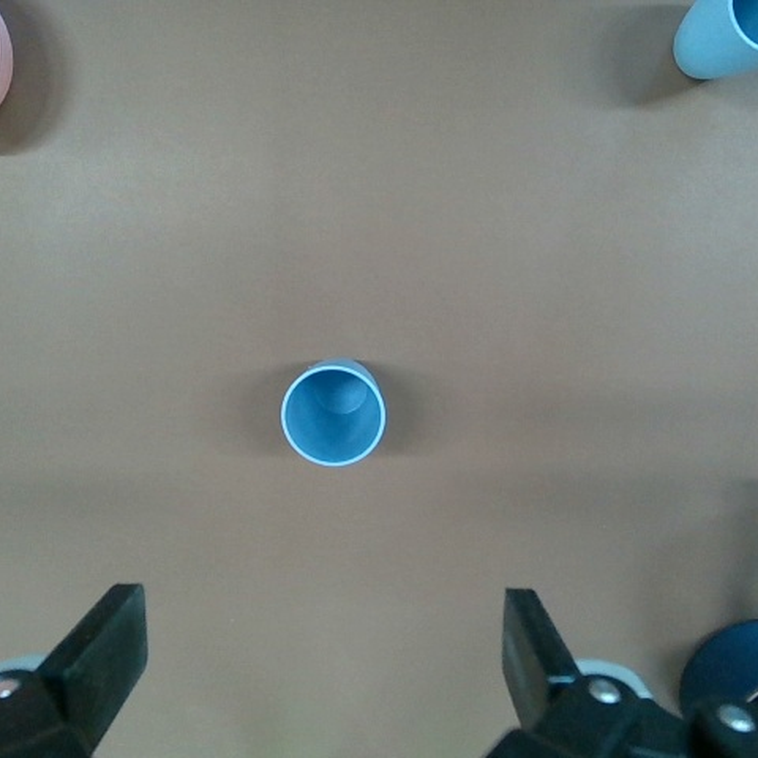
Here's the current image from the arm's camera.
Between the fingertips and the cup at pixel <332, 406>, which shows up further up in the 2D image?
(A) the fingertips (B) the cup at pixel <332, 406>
(B) the cup at pixel <332, 406>

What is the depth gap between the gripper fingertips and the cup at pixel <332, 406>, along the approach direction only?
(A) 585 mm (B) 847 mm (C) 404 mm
(C) 404 mm

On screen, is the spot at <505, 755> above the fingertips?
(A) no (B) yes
(A) no

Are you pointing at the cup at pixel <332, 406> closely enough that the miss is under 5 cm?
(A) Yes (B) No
(A) Yes

